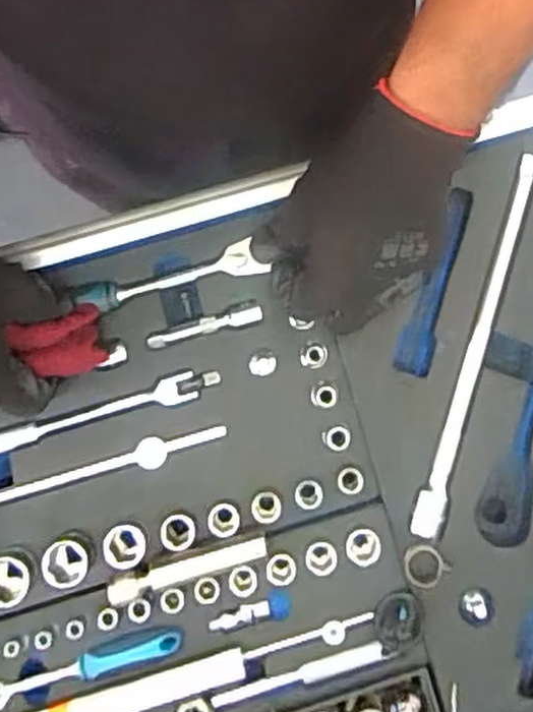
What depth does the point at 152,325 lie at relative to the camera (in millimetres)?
475

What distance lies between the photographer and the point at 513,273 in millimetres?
468

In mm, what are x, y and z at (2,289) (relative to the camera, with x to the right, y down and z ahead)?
(-143, -39, 405)

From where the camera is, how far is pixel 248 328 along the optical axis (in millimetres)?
473

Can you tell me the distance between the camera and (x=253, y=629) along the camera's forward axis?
0.491 metres

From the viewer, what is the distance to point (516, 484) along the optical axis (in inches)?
19.10

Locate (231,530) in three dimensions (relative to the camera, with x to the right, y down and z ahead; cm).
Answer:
(-2.0, 9.7, 47.2)

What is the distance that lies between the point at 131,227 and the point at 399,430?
20.9 cm

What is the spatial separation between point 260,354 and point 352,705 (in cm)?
21.5

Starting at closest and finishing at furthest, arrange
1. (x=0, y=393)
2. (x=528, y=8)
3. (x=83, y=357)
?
(x=528, y=8) < (x=0, y=393) < (x=83, y=357)

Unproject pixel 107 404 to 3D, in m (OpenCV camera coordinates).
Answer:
(-0.098, 0.025, 0.476)

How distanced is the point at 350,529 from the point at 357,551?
13mm

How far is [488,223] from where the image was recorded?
0.466 metres

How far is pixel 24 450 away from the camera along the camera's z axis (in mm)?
483

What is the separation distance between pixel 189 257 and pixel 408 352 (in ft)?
0.504

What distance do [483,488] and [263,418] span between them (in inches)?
5.77

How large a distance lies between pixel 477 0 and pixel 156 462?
1.064ft

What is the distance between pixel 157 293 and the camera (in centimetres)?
47.5

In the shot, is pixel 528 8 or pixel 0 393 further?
pixel 0 393

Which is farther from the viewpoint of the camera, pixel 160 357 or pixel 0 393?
pixel 160 357

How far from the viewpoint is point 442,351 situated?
47.3 centimetres

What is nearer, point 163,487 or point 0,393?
point 0,393

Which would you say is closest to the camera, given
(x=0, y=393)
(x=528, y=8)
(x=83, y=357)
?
(x=528, y=8)
